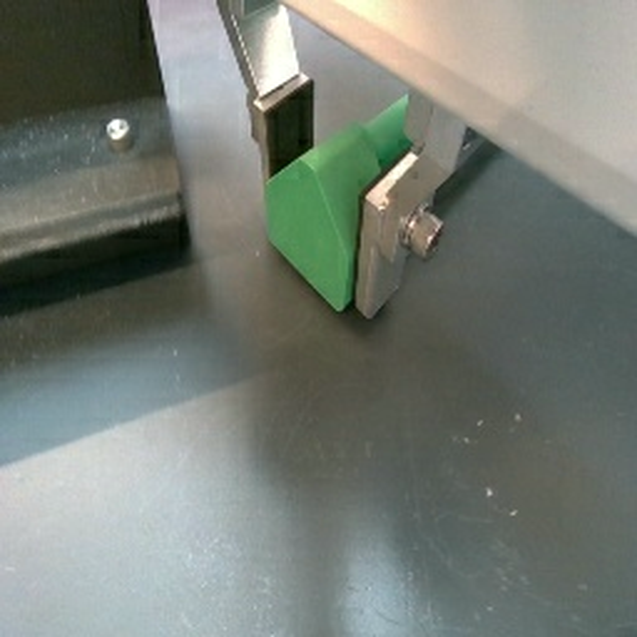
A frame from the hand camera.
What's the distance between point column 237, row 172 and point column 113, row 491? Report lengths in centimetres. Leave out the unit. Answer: 11.3
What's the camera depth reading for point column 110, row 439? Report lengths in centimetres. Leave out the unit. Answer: 11.8
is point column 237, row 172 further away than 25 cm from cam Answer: no
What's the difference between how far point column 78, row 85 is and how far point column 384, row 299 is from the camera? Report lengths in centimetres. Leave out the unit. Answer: 3.6
